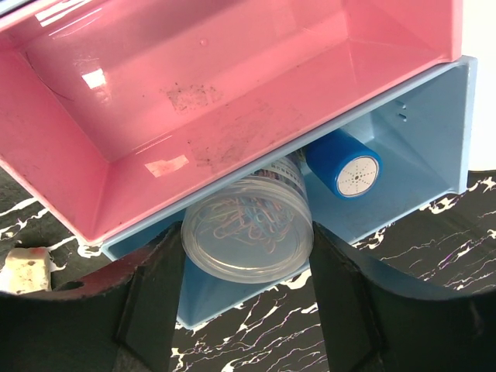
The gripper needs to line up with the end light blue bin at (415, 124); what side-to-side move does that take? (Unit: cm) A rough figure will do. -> 9 centimeters to the right
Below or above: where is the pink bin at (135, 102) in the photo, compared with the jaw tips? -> Above
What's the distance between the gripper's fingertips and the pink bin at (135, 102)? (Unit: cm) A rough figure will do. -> 9 centimeters
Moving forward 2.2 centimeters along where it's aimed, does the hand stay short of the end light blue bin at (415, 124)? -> Yes
